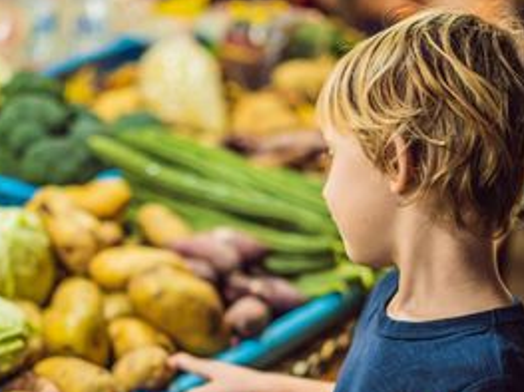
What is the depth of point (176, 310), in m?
2.64
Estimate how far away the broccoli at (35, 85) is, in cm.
363.5
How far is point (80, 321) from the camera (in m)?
2.57
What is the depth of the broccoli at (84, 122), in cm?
353.1
